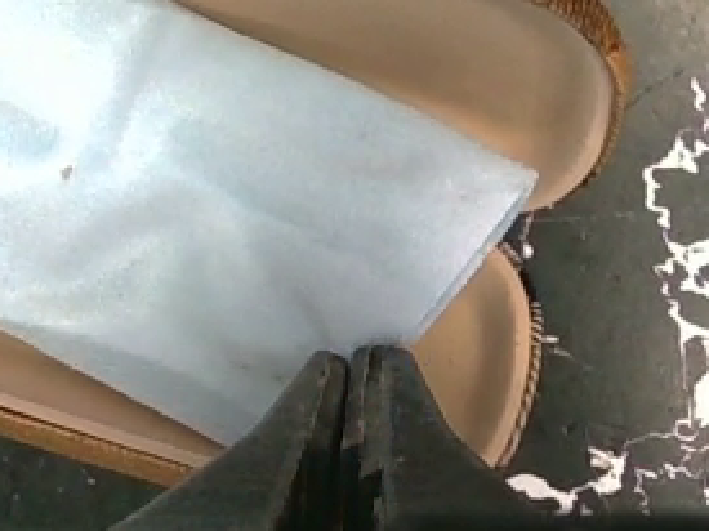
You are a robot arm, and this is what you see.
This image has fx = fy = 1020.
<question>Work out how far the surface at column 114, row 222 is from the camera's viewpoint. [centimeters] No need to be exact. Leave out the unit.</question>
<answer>16</answer>
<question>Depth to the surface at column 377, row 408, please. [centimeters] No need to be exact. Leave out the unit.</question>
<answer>11</answer>
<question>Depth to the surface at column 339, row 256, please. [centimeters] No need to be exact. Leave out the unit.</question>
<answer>15</answer>
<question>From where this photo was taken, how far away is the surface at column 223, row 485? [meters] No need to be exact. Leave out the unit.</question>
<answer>0.09</answer>
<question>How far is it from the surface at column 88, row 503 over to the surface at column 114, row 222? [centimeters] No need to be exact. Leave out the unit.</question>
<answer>8</answer>
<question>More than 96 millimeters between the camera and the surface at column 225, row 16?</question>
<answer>Yes.</answer>
